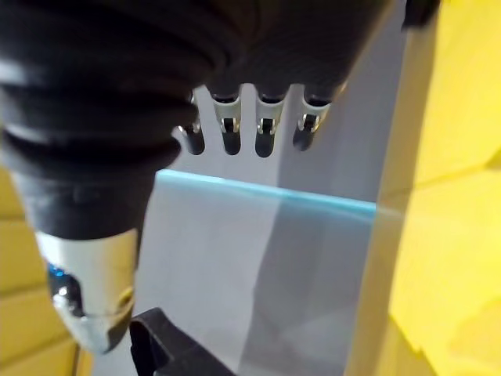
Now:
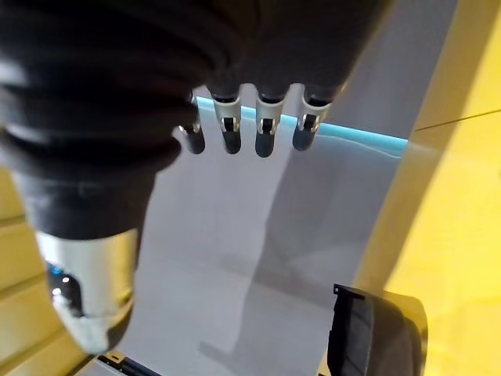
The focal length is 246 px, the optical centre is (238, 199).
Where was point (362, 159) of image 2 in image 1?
[341, 225]
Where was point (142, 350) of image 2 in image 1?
out of view
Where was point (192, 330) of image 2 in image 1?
out of view
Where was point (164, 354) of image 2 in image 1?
out of view
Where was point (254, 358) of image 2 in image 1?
out of view
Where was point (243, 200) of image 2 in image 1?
[230, 267]
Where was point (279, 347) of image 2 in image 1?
out of view
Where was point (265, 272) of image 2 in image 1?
[255, 348]
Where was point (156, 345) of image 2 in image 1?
out of view
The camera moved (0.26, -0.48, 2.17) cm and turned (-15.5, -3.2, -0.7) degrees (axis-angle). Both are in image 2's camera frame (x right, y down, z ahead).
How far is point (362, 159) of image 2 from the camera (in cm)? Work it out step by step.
Match in image 1: (341, 225)
Lens distortion: small
With the camera's turn undone = (341, 225) rotated by (15.5, 3.2, 0.7) degrees = (359, 159)
Shift in x = 359 − 362 = -3 px, too small to triangulate
Depth ≈ 64.4 cm
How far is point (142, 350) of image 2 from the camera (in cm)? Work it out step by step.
Match in image 1: out of view, so can't triangulate
Depth ≈ 100.3 cm
